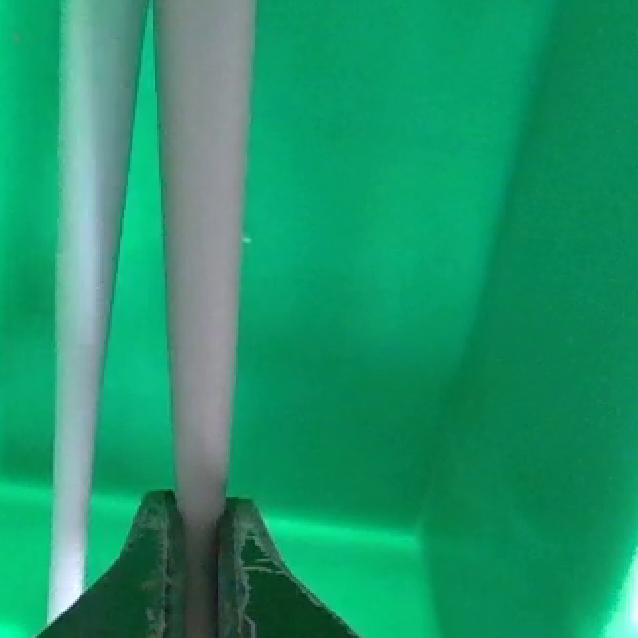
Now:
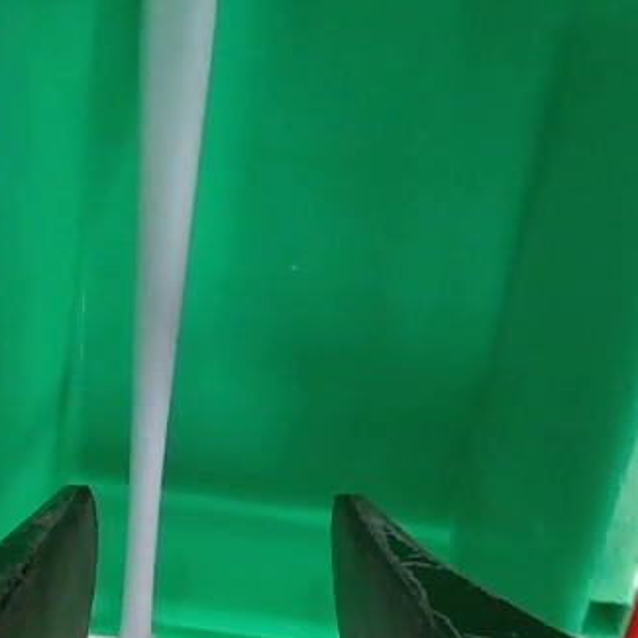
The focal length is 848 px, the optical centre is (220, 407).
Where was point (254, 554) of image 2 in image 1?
hidden
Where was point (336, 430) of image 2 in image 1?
[294, 427]
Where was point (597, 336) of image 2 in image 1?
[622, 326]
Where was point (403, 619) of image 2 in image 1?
on the gripper
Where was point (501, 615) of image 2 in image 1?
on the gripper
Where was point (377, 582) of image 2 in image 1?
on the gripper
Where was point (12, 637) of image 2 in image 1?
on the gripper
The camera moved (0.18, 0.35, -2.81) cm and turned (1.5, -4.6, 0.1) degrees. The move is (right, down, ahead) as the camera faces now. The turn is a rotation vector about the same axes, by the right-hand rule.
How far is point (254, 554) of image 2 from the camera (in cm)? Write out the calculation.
Same point in image 1: hidden, so can't triangulate
Estimated depth ≈ 20.5 cm
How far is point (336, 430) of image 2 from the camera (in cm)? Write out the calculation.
Same point in image 1: (294, 427)
Lens distortion: small
Without the rotation = (294, 427) rotated by (-1.5, 4.6, -0.1) degrees = (363, 449)
Shift in x = 363 − 336 = 27 px
Pixels from centre = 363 − 220 = 143 px
Depth = (focal length × move right − pixels from centre × move ahead) / shift = (848 × 0.18 − 143 × (-2.81)) / 27 = (152.64 − (-401.83)) / 27 = 554.47 / 27 = 20.5 cm
